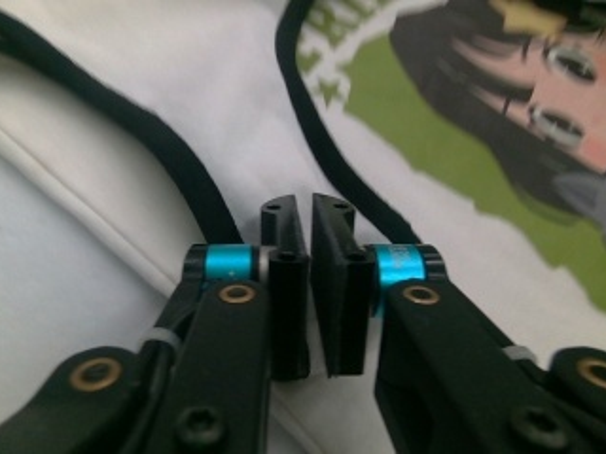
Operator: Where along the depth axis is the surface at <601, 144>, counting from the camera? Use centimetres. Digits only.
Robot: 17
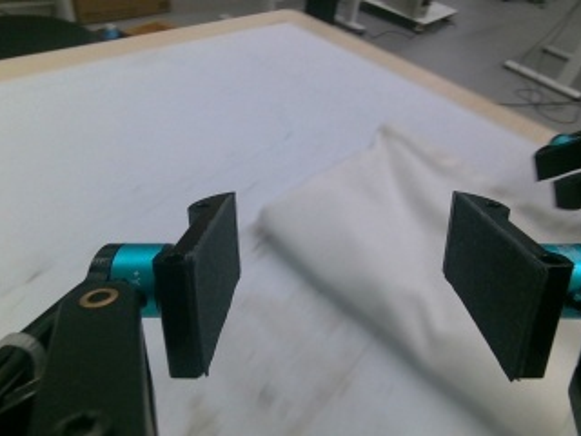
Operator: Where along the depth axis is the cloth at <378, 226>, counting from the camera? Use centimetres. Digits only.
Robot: 28
